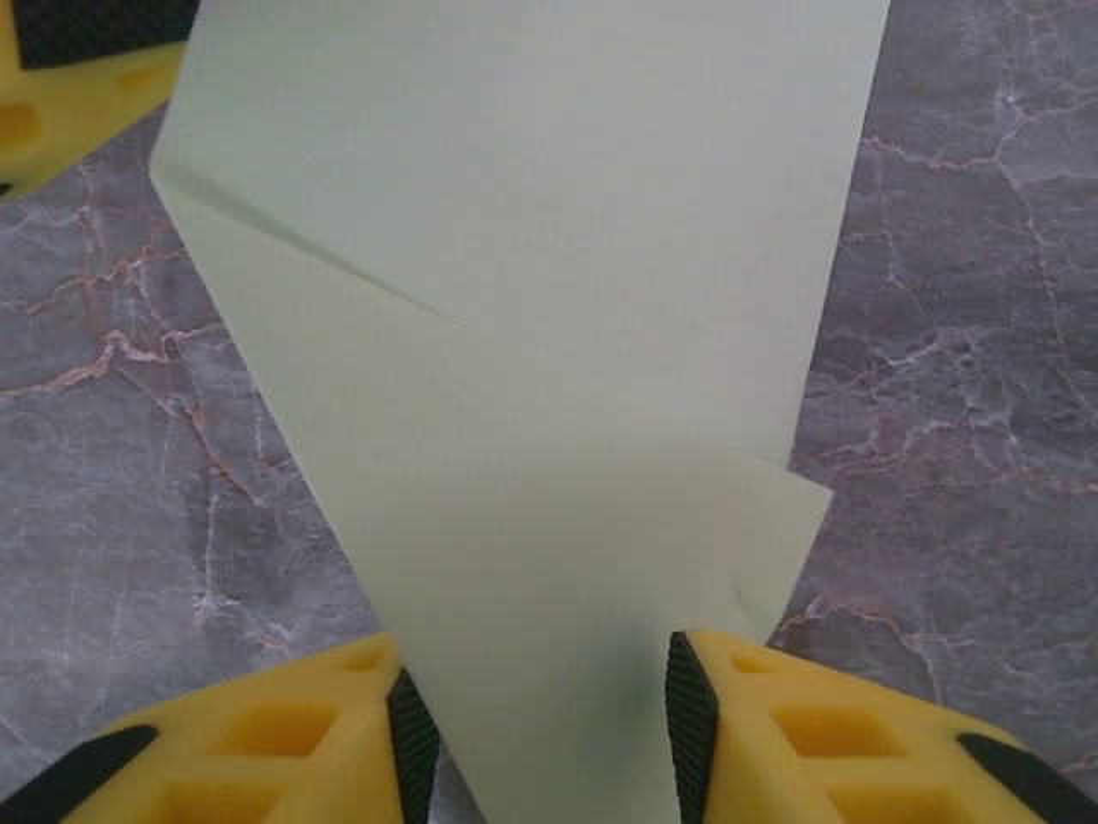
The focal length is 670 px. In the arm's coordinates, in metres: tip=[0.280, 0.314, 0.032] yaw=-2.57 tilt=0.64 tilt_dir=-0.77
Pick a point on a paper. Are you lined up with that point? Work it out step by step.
Paper: at (549, 256)
Spot straight below the gripper: (567, 648)
Gap right in the picture ≈ -0.003 m
Gap up in the picture ≈ 0.064 m
Picture right, in the arm's axes = (cos(yaw), sin(yaw)) = (cos(-2.57), sin(-2.57)) = (-0.841, -0.541)
Picture up, in the arm's axes = (-sin(yaw), cos(yaw)) = (0.541, -0.841)
Move = gap right × picture right + gap up × picture up = -0.003 × (-0.841, -0.541) + 0.064 × (0.541, -0.841) = (0.037, -0.052) m
Goal = tip + move = (0.280, 0.314) + (0.037, -0.052) = (0.317, 0.262) m
Distance to move = √(0.037² + (-0.052)²) = 0.064 m
Lined up (within 0.02 m)? 0.064 ≥ 0.02, so no
